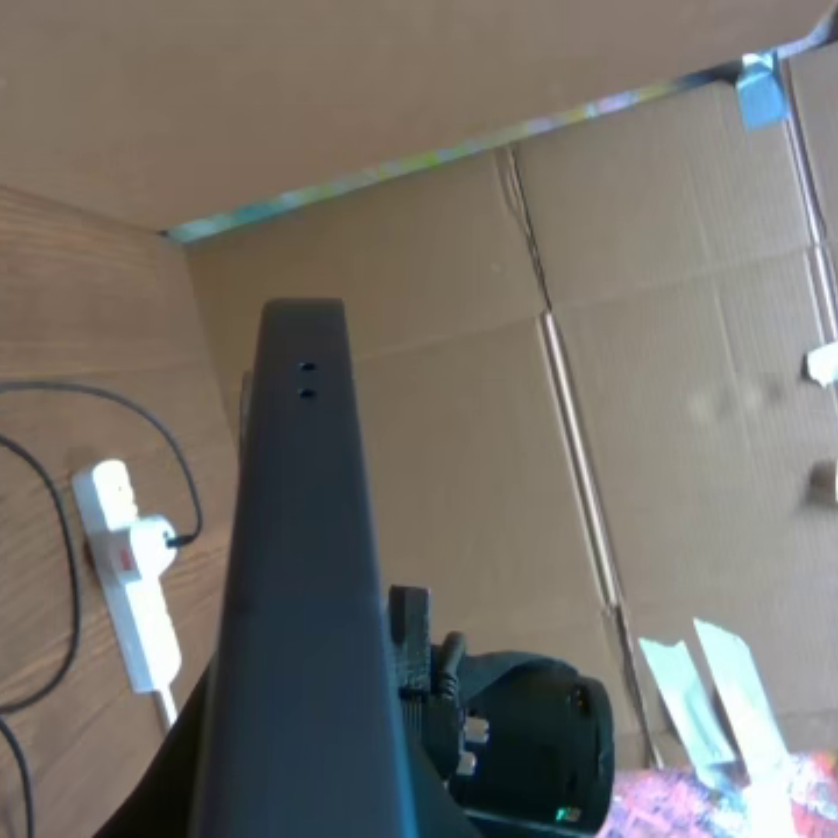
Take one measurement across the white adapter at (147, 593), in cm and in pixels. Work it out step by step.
Real span ≈ 20.7 cm
Opposite edges: (109, 459), (172, 679)
Span in pixels = sqrt((172 - 109)^2 + (679 - 459)^2) = 229 px
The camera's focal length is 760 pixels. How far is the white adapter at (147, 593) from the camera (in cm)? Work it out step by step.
Distance = focal length * real span / span in pixels = 760 * 20.7 / 229 = 68.7 cm
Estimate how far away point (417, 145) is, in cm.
84.8
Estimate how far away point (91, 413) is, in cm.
71.4
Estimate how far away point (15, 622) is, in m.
0.546
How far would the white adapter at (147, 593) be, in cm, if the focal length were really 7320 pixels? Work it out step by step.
Distance = focal length * real span / span in pixels = 7320 * 20.7 / 229 = 661.7 cm
